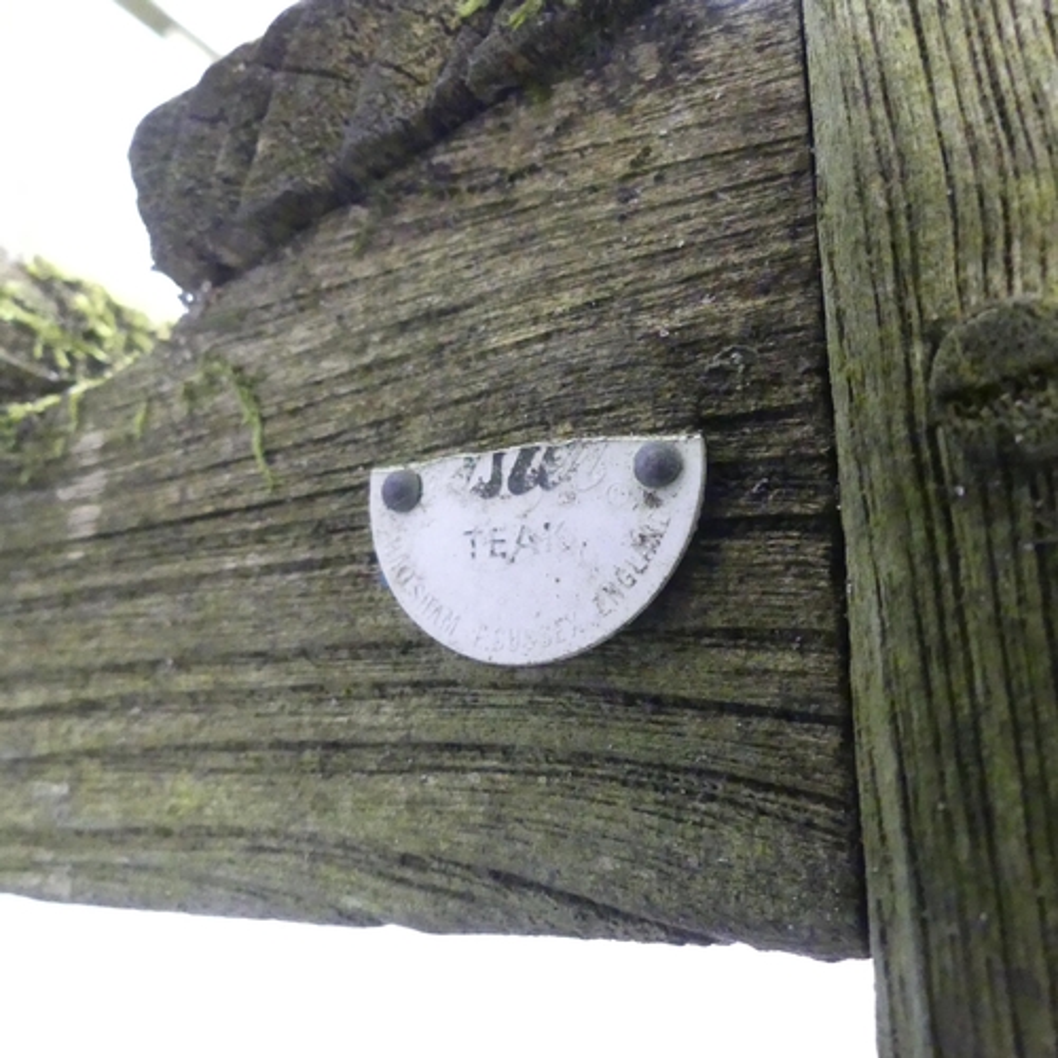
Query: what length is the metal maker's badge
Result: About 38 mm
